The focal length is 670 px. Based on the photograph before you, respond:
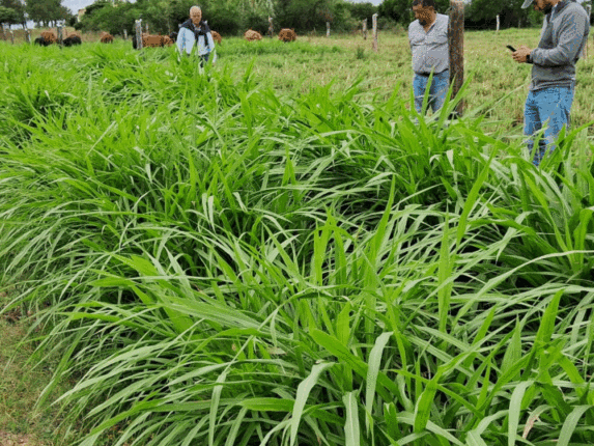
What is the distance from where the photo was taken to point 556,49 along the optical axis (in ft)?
15.3

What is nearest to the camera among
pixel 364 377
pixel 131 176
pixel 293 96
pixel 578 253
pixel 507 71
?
pixel 364 377

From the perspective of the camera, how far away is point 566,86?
485 cm

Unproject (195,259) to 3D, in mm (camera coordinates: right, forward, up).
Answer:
(-439, 2914, -161)

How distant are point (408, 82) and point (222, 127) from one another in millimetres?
7689

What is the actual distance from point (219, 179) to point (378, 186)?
789mm

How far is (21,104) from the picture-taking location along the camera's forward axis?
6.40m

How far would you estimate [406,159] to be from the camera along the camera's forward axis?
3.01 metres

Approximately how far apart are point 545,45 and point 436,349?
3867 millimetres

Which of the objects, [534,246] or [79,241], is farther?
[79,241]

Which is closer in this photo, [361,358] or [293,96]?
[361,358]

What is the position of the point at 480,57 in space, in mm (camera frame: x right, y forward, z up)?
(4183, 15126, 3760)

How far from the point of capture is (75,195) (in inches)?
143

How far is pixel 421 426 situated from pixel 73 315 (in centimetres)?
133

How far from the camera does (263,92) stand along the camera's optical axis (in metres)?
4.53

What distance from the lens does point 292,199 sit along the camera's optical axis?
3.12 meters

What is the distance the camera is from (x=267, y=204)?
3.14 metres

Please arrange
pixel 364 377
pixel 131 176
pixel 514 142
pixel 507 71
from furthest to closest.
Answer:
1. pixel 507 71
2. pixel 131 176
3. pixel 514 142
4. pixel 364 377

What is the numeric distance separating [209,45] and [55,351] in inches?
255

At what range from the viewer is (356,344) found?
69.3 inches

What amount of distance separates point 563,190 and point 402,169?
0.71 m

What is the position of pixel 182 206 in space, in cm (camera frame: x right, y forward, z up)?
(-54, 321, 8)

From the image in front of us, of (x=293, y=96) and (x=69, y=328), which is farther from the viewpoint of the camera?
(x=293, y=96)
